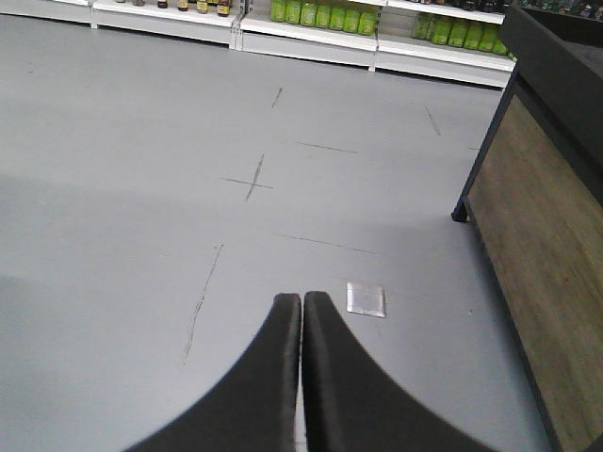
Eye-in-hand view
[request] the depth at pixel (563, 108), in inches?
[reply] Depth: 40.9 inches.
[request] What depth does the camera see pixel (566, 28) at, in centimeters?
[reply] The depth is 142.9 centimeters.
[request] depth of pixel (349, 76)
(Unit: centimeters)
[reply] It's roughly 299.3 centimeters from the lens.
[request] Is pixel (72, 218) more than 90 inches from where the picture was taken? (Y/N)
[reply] N
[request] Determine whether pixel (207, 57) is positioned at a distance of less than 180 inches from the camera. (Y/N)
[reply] Y
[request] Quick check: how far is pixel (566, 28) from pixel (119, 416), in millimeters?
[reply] It's about 1634 millimeters.
